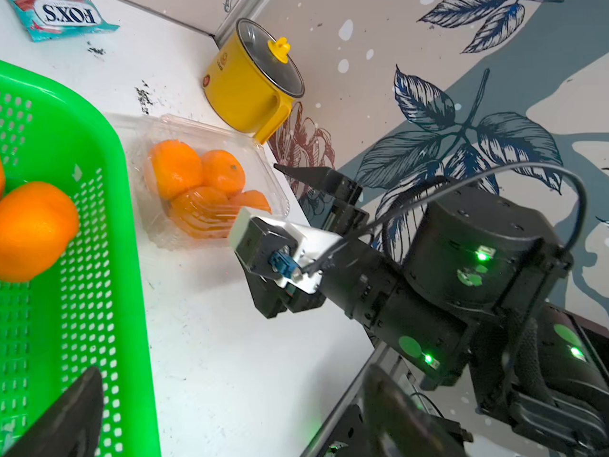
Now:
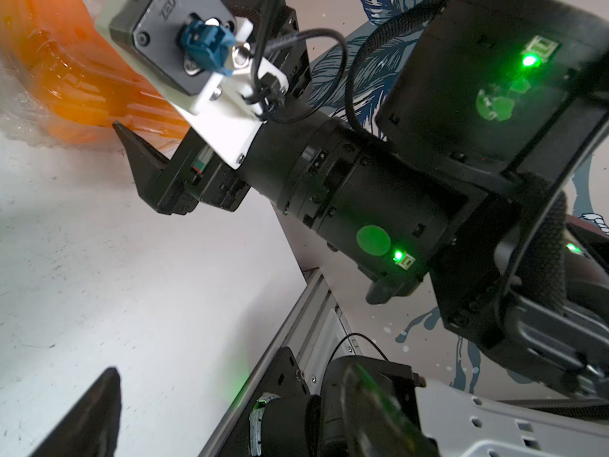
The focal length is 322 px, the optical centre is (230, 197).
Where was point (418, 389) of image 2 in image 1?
[467, 443]
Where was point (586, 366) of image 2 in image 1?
moved
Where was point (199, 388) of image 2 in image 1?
[281, 427]
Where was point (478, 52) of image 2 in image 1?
moved
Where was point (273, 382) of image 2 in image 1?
[344, 433]
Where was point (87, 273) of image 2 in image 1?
[201, 330]
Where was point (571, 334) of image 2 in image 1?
moved
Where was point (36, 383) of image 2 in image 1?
[177, 402]
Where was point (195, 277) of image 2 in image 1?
[273, 336]
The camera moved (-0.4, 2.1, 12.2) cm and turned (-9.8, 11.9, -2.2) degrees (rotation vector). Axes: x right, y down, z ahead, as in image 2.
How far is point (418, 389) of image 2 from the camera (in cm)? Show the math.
Match in image 1: (467, 443)
Lens distortion: small, but non-square pixels can throw off triangulation
Depth by eye ≈ 24.8 cm
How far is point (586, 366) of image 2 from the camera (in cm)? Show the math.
Match in image 1: it moved, so can't triangulate
Depth by eye ≈ 13.4 cm
